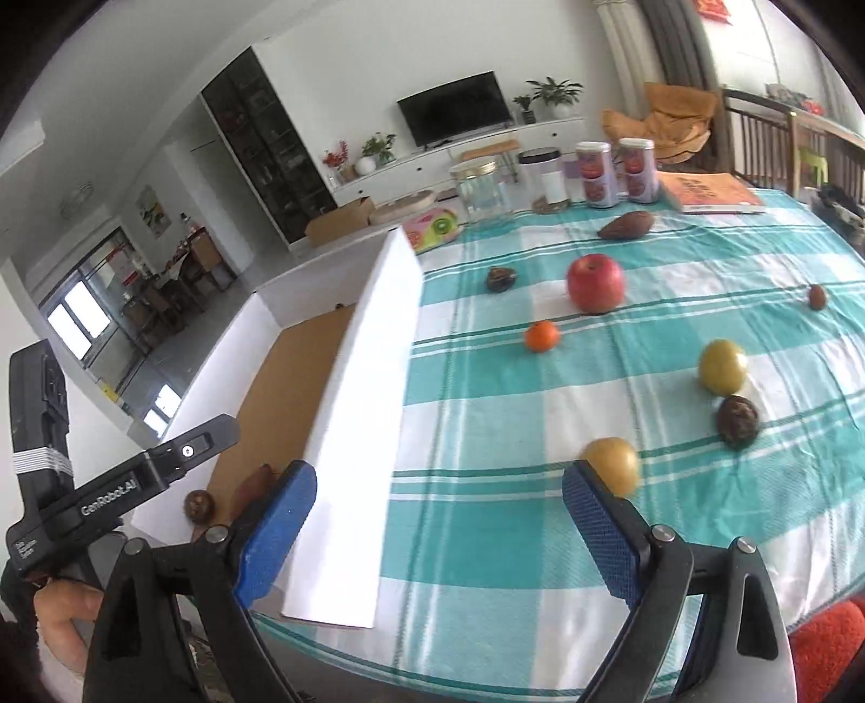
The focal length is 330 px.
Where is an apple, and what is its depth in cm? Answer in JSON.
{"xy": [596, 277], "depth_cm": 30.4}
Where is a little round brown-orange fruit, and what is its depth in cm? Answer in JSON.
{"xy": [541, 335], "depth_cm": 31.7}
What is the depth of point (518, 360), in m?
0.332
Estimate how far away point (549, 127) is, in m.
2.034
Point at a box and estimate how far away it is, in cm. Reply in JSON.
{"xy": [311, 379], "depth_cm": 43.8}
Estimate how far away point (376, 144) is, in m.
2.439
